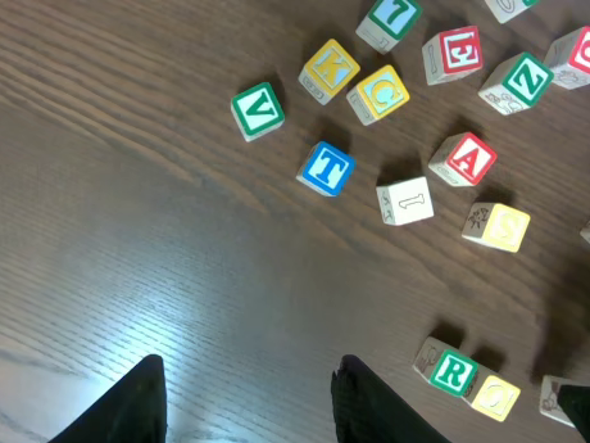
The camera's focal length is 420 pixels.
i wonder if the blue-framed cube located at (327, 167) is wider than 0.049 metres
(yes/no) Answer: no
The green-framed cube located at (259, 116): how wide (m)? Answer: around 0.033 metres
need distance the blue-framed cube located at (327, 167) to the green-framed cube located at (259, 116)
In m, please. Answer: around 0.061 metres
